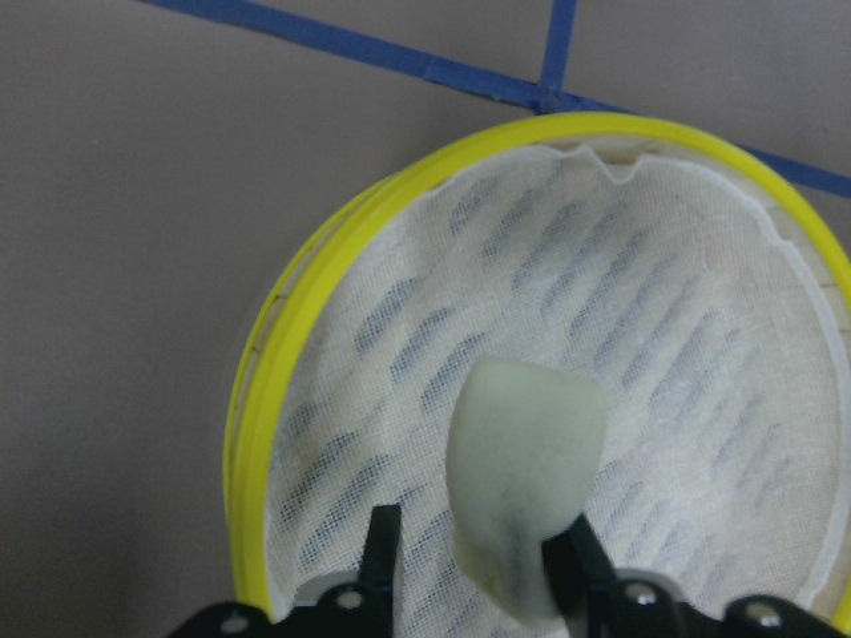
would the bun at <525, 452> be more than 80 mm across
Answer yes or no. no
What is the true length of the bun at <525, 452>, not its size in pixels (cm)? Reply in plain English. The estimated length of the bun at <525, 452> is 6.0 cm.
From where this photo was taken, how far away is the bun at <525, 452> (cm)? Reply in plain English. Looking through the camera, the bun at <525, 452> is about 15.4 cm away.
